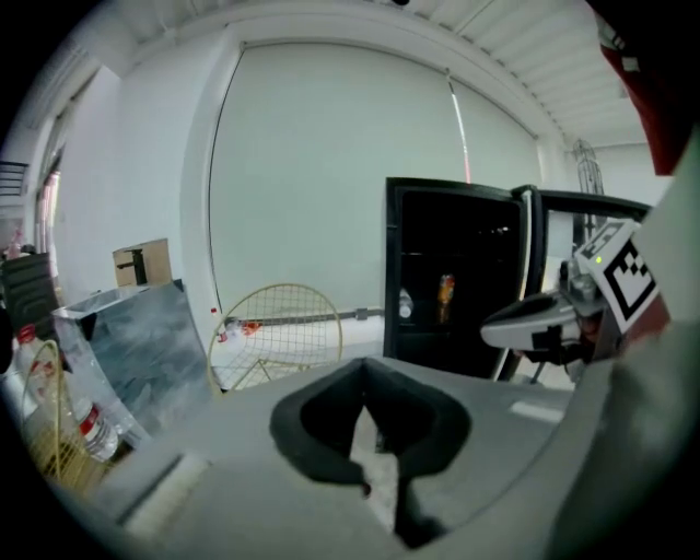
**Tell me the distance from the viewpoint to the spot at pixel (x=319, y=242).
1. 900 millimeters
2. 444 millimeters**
1.

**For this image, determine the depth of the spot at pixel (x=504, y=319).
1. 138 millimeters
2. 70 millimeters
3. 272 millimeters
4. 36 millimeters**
1.

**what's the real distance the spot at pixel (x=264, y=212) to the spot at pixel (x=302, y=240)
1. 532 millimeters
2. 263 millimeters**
2.

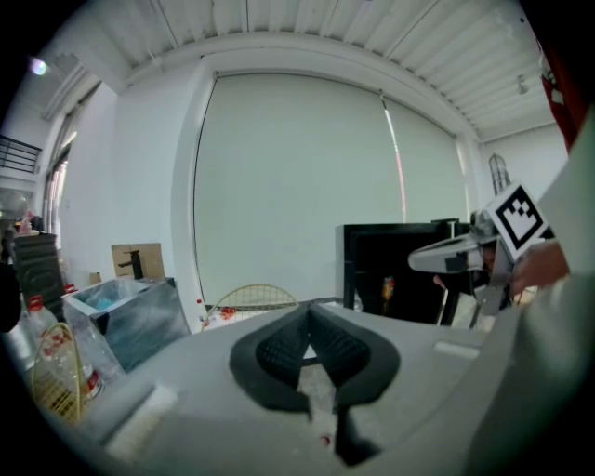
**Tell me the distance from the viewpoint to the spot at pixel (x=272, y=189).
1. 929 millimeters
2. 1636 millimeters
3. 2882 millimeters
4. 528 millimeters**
1.

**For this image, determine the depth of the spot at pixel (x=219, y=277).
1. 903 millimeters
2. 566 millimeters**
1.

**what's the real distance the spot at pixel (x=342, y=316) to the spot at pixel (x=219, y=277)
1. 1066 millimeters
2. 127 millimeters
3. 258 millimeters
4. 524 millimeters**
1.

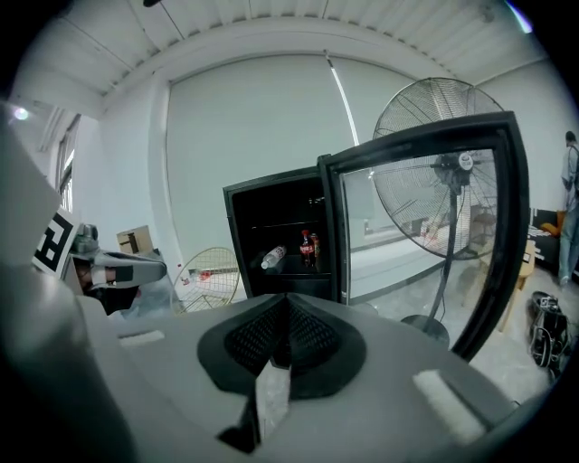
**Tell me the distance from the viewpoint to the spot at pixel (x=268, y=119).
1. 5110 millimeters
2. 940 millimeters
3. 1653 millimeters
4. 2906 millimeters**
2.

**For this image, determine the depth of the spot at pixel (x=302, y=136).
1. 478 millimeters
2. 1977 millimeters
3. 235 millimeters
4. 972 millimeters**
4.

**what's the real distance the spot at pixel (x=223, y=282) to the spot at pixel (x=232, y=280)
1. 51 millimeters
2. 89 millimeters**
2.

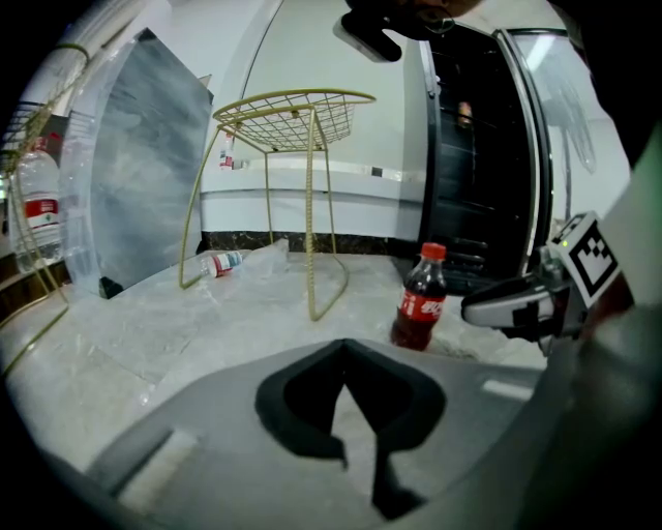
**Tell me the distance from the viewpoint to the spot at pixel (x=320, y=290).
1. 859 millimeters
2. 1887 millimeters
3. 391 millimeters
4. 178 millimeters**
3.

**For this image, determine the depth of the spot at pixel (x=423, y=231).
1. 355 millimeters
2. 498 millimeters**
1.

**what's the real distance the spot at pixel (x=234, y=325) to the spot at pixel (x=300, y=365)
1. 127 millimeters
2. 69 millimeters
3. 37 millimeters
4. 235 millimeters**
4.

